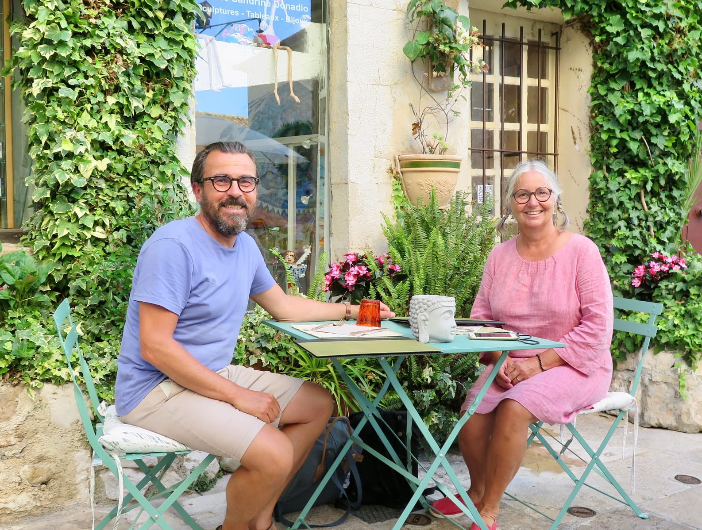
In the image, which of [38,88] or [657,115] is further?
[657,115]

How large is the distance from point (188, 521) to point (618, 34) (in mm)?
4532

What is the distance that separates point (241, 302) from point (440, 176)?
2359mm

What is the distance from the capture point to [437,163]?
4740 mm

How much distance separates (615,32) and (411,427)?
3.53m

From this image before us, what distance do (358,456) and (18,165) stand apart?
2386mm

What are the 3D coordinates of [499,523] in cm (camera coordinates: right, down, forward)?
(62, 109, 318)

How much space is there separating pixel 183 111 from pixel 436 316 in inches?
82.5

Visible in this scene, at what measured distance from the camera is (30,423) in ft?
10.7

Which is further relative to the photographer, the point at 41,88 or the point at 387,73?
the point at 387,73

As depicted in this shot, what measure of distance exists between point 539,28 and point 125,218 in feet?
11.8

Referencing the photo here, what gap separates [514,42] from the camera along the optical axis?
224 inches

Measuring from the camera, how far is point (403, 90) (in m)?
4.90

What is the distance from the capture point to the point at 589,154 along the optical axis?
18.6 ft

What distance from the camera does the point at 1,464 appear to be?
318cm

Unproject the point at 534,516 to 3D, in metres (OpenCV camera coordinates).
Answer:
(0.80, 1.09, 3.26)

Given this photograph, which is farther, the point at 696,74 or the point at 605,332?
the point at 696,74

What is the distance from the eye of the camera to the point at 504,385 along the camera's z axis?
3.09 metres

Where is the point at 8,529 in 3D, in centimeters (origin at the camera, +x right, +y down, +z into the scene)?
(-141, 109, 312)

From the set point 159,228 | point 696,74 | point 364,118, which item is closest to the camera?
point 159,228

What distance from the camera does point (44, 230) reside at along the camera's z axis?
383 centimetres

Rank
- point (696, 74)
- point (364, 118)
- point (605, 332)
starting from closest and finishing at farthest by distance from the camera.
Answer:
point (605, 332), point (364, 118), point (696, 74)

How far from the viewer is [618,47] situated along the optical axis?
5463 millimetres
